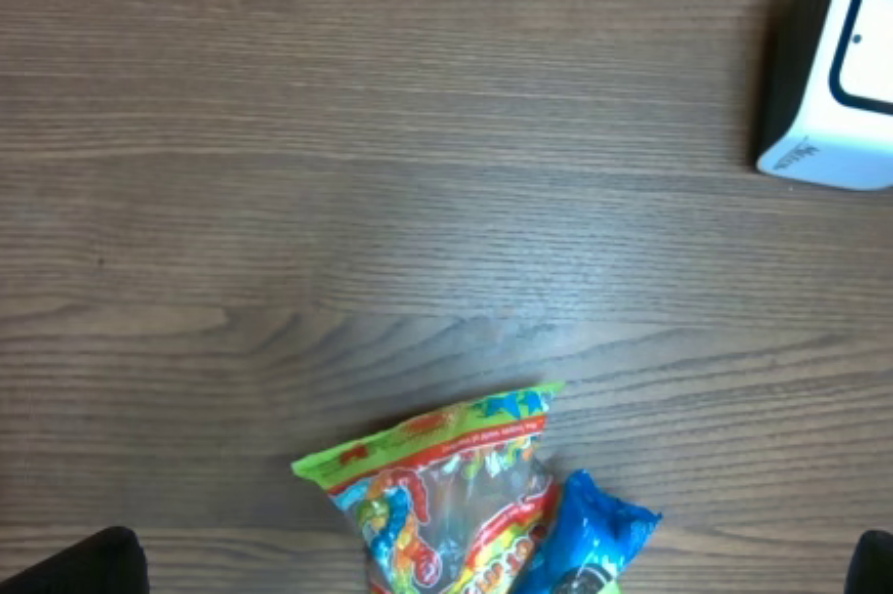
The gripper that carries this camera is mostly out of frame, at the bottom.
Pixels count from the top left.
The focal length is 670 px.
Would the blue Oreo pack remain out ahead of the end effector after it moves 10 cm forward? yes
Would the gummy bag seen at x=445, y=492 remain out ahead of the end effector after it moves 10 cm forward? yes
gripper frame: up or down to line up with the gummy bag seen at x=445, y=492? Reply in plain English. Shift down.
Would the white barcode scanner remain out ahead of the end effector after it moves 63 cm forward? no
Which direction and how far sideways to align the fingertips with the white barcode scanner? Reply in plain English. I'd say 20.6 cm to the right.
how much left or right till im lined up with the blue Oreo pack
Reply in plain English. Something like 5.3 cm to the right.
